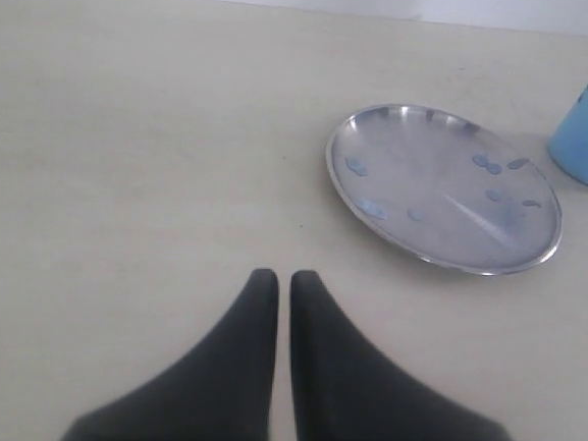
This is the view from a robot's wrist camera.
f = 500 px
1. Looking from the camera, how much further away is the point at [488, 237] than the point at [142, 379] in mm? Just the number.
130
2. How much extra distance from the camera does the point at [255, 15] have compared with the point at [152, 292] in mm? Just the number.
302
3. What's the depth to the point at [502, 300] in mm? Just the number.
369
